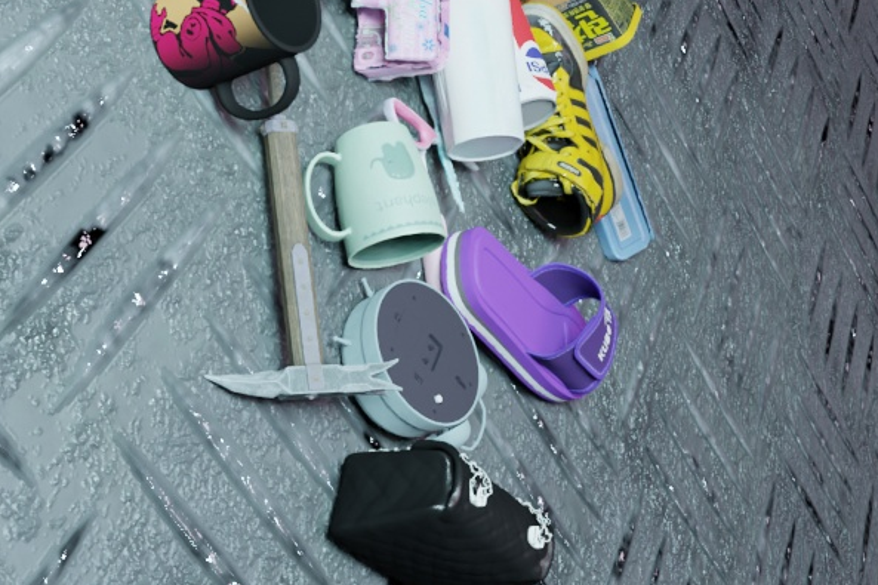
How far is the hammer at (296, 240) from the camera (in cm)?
103.9
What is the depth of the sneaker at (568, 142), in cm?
135.9
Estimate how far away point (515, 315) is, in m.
1.205
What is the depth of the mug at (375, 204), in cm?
110.7
